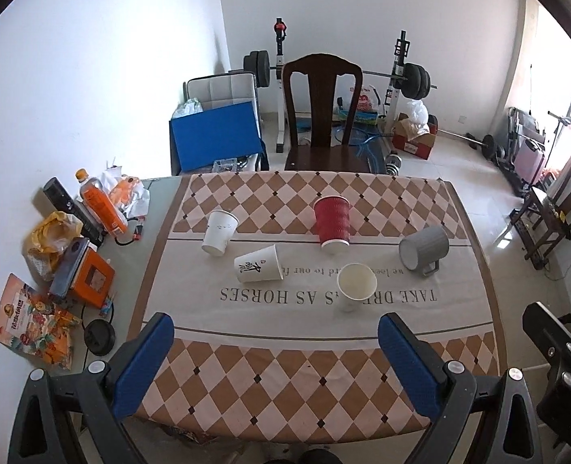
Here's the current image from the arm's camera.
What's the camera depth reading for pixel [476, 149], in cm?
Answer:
225.1 centimeters
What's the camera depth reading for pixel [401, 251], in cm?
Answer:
54.8 centimeters
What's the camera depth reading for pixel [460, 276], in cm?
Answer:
51.9 centimeters
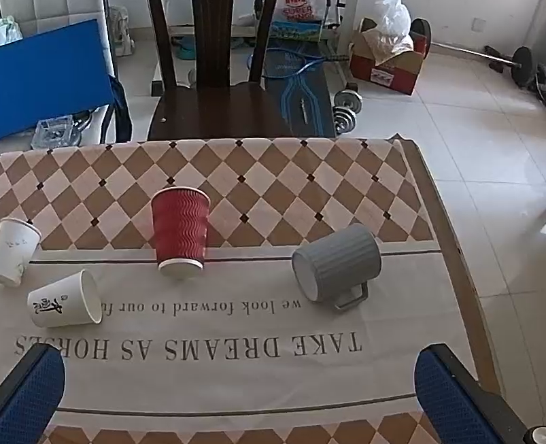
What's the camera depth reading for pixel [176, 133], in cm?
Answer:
127.8 centimeters
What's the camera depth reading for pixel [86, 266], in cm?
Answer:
59.6 centimeters
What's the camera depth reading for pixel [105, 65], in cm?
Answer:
121.5 centimeters
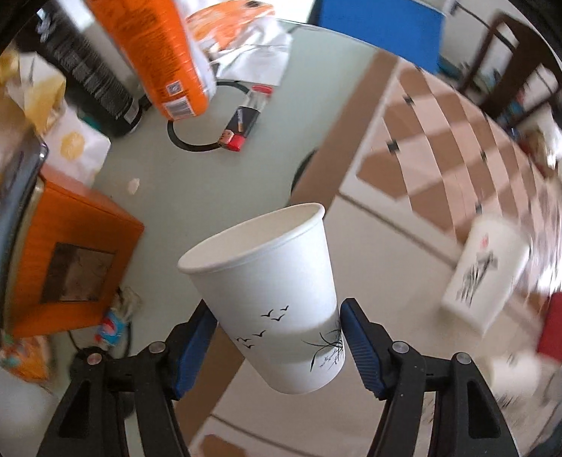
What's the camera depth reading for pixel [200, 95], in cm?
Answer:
19.7 centimeters
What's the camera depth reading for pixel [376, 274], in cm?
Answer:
19.5 centimeters
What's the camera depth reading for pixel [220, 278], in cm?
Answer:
7.7 centimeters
